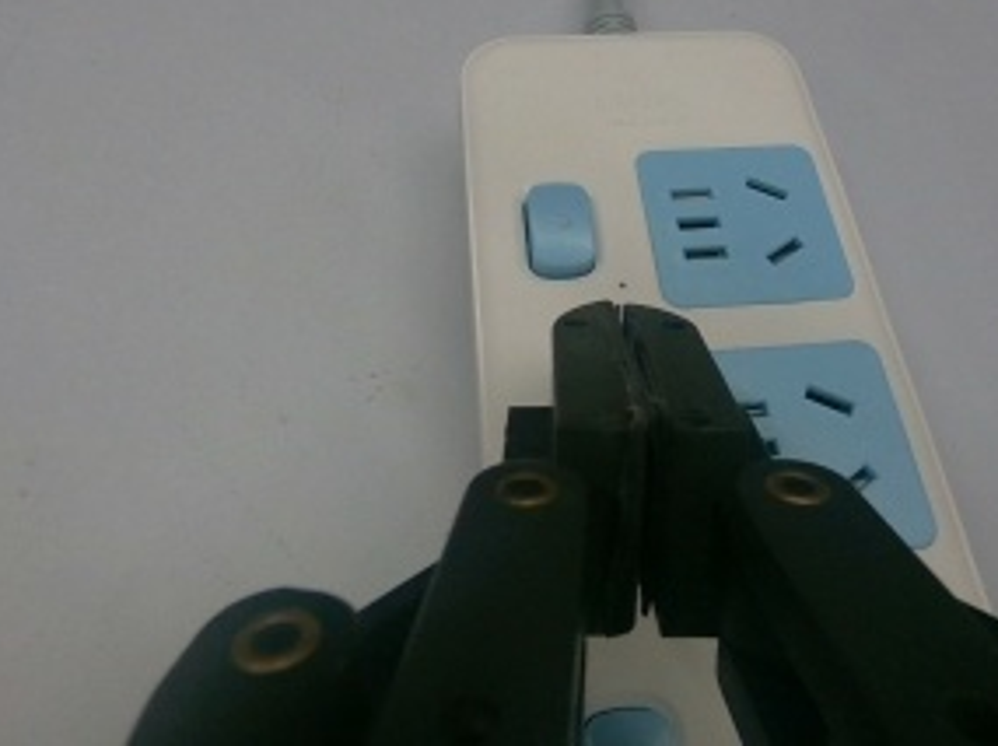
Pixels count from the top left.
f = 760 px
### Which side of the image has the power strip in it, left or right?
right

### Would the power strip sit on the right once the photo is rotated through 180 degrees?
no

